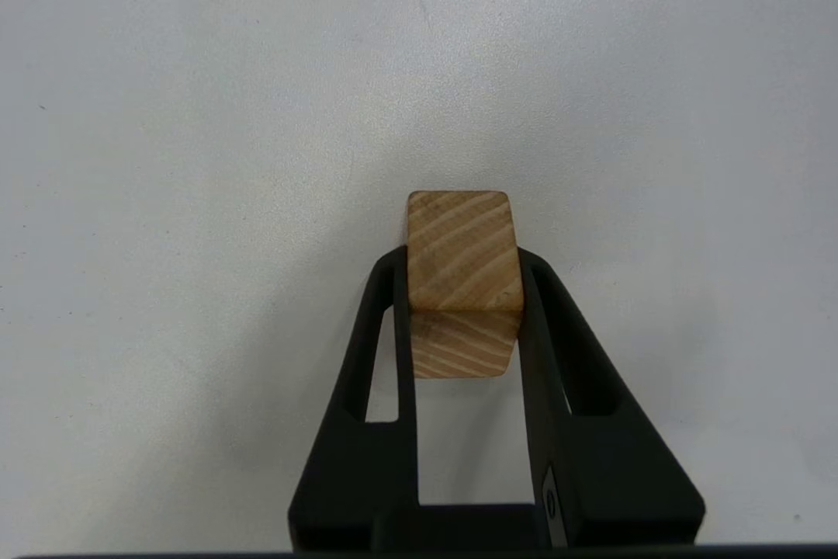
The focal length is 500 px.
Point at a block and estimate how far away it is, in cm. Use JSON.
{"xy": [463, 262], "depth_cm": 10.5}
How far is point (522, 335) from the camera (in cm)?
10.4
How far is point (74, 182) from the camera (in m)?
0.122
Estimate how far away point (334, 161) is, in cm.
12.3
